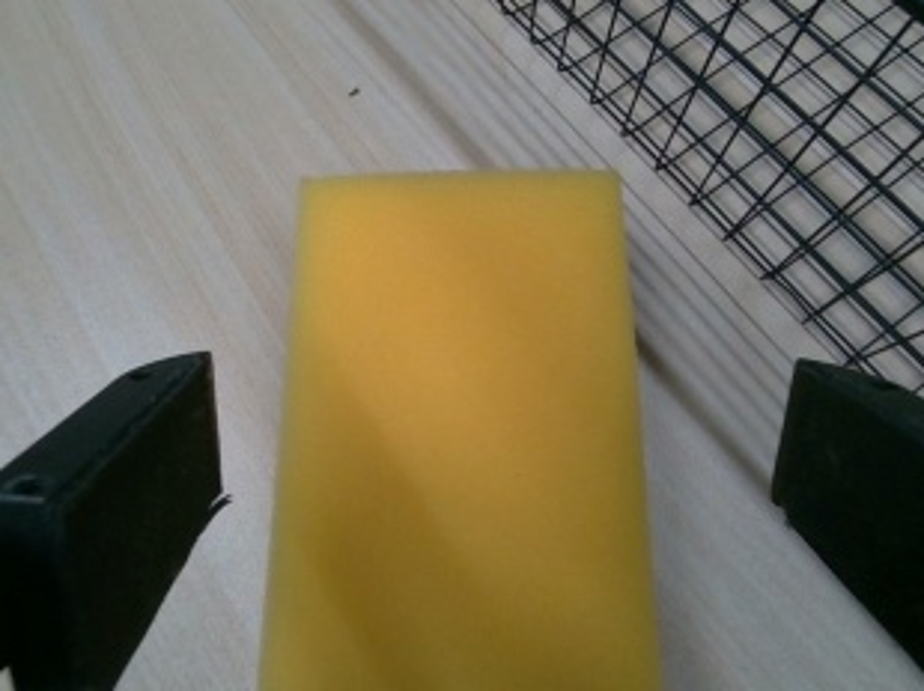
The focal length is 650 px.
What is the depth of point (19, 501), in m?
0.06
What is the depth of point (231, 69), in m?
0.19
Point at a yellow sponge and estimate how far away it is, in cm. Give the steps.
Position in the image: (460, 564)
Edge pixels: (284, 431), (639, 431)
Apparent size = 639 - 284 = 355 px
Actual size: about 6.8 cm
Depth = focal length * actual size / apparent size = 650 * 6.8 / 355 = 12.5 cm
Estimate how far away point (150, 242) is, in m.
0.17
